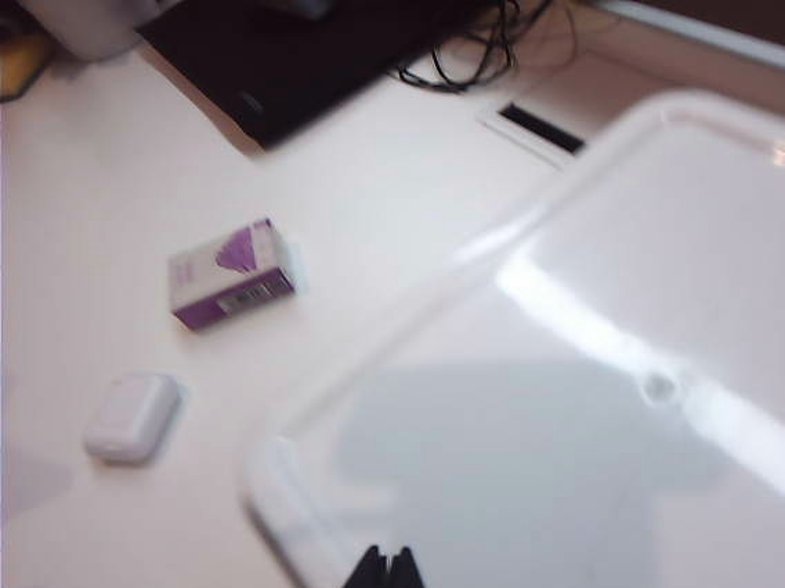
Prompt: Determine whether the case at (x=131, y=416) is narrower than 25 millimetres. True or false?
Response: false

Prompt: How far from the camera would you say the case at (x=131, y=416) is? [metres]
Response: Roughly 0.362 metres.

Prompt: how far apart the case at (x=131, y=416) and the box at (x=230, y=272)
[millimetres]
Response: Around 107 millimetres, point to point.

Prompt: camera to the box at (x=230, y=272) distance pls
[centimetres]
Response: Roughly 41.0 centimetres.

